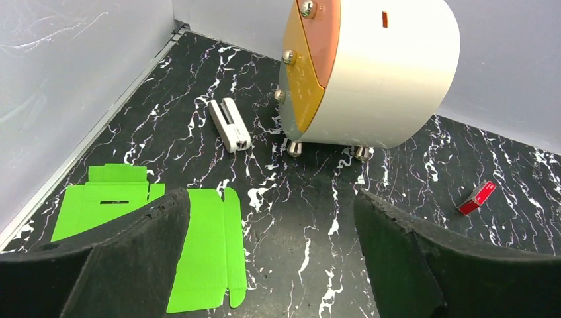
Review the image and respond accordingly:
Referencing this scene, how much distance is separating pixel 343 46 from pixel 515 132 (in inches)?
23.73

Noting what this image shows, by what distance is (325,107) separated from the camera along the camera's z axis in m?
0.356

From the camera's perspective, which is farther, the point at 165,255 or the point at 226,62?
the point at 226,62

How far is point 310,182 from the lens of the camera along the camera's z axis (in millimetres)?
468

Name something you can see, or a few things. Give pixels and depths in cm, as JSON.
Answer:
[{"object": "sheet", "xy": [205, 258], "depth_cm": 36.5}]

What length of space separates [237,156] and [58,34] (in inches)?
11.07

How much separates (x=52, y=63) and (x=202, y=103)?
8.68 inches

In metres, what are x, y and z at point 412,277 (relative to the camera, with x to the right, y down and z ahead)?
(0.042, 0.035, 0.086)

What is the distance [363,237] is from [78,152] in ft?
1.419

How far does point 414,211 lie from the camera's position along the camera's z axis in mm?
480

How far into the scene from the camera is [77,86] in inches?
16.05

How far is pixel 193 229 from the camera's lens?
15.05 inches

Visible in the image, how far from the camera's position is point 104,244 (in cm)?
7.8

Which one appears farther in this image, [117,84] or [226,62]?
[226,62]

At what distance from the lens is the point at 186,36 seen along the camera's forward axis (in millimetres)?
622

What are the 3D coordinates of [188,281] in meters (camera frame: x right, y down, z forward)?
(-0.105, 0.144, 0.345)

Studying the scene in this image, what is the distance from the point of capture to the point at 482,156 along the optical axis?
60.2cm
